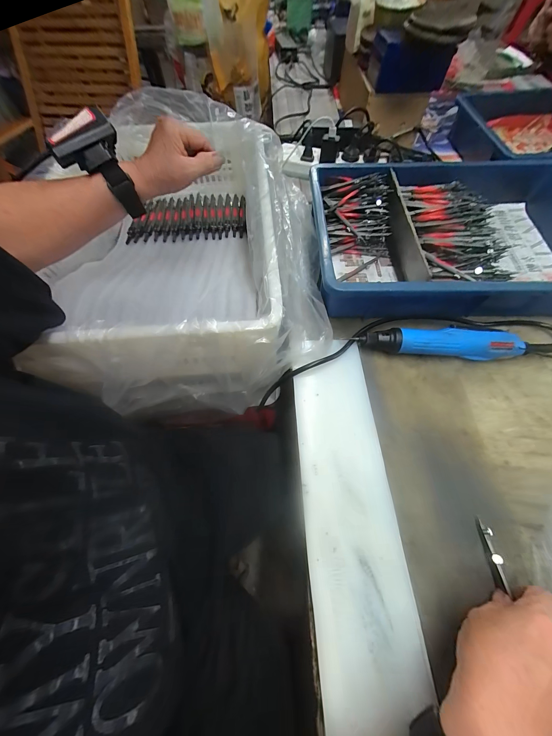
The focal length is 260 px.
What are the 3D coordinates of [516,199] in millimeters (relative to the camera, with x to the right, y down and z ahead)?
(451, -316, 494)

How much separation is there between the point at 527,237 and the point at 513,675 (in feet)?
1.971

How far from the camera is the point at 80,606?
0.499 feet

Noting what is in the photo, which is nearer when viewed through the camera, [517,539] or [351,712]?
[351,712]

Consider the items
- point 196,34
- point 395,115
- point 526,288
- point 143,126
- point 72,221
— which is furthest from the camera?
point 196,34

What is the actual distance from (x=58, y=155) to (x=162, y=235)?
263mm

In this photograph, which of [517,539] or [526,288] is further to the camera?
[526,288]

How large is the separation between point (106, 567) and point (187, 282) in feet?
1.200

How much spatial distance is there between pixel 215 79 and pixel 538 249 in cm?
97.3

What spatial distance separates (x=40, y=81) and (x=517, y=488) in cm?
189.6

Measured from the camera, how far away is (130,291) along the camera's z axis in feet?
1.346

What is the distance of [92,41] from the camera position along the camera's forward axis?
0.987 m

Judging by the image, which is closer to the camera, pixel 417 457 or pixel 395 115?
pixel 417 457

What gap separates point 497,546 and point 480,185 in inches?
22.53

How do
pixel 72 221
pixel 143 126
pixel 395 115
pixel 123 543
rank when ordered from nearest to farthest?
1. pixel 123 543
2. pixel 72 221
3. pixel 143 126
4. pixel 395 115

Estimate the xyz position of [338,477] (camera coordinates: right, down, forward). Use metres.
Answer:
(0.069, 0.120, 0.290)

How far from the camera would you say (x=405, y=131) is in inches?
22.76

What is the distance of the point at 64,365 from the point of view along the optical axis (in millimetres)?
307

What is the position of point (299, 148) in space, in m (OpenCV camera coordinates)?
(0.049, -0.458, 0.550)

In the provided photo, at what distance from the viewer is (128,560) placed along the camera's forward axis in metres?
0.186

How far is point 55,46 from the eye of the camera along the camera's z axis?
100.1cm

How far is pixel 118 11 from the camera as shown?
896 millimetres

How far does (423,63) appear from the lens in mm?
483
